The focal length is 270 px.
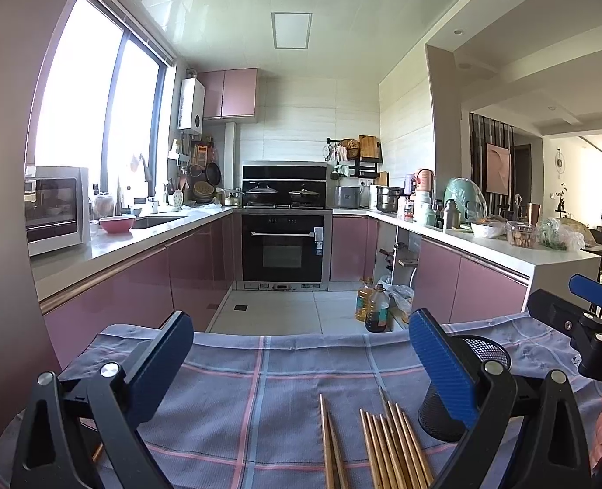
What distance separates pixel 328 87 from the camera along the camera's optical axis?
2727mm

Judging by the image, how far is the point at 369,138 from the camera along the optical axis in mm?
2830

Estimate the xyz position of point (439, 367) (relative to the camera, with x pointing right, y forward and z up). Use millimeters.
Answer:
(49, 80, -45)

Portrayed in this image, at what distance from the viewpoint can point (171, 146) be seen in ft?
6.924

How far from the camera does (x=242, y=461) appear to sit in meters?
0.176

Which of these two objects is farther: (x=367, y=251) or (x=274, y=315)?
(x=367, y=251)

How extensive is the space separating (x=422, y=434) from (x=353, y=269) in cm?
237.4

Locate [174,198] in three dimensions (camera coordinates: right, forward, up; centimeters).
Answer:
(-109.7, 212.3, 39.1)

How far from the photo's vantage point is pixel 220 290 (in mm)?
2078

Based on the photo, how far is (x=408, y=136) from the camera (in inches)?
84.07

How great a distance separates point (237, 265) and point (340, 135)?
180.8 cm

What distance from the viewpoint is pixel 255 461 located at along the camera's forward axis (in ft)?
0.584

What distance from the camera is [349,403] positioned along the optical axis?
0.860ft

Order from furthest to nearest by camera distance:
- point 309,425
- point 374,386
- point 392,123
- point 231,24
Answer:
point 392,123 → point 231,24 → point 374,386 → point 309,425

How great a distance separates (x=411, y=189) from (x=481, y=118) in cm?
236.0

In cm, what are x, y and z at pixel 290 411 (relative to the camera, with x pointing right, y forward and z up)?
(-1.2, 24.8, -17.9)

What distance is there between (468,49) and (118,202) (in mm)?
2999

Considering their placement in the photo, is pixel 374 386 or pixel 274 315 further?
pixel 274 315

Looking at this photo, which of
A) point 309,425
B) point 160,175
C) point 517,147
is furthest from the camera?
point 517,147

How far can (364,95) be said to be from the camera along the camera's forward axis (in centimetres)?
276.0

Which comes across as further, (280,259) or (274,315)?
(280,259)

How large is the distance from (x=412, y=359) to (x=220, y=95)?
9.502 feet

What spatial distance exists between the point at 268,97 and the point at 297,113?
0.387m
